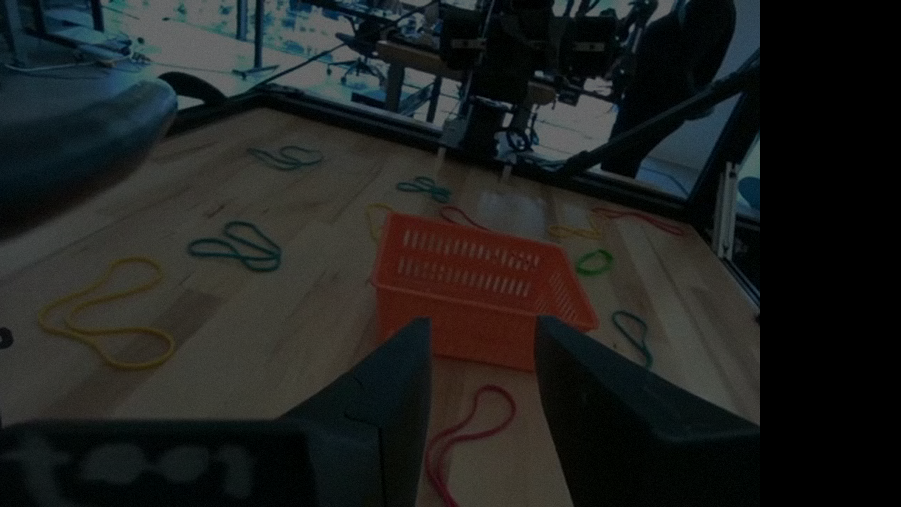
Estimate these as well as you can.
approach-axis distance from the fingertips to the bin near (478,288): 27.2cm
